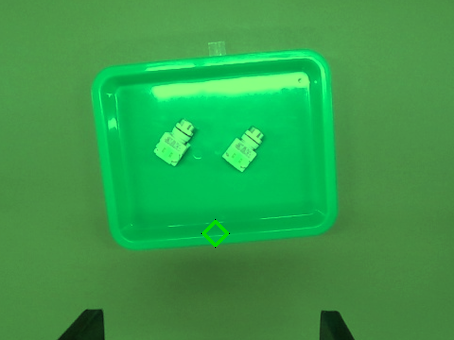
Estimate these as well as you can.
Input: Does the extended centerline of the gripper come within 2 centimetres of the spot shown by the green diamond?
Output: Nope.
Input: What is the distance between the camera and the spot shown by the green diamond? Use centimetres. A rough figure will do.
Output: 54
